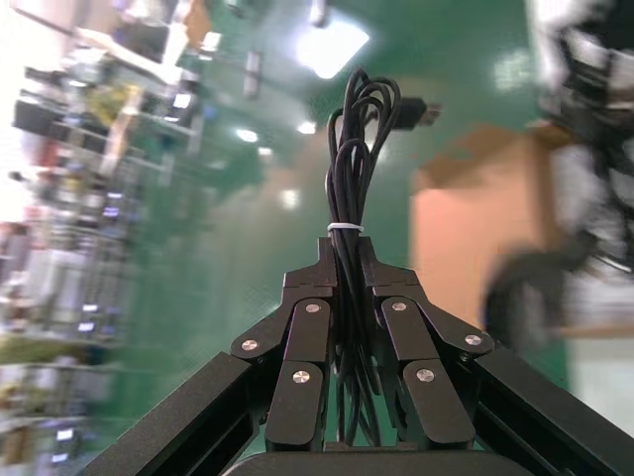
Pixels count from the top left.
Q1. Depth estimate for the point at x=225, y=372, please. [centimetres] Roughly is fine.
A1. About 10cm

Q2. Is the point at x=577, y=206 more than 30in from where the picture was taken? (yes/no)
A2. No

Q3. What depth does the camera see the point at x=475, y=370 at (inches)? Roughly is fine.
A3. About 4in

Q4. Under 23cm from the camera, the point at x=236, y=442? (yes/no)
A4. Yes

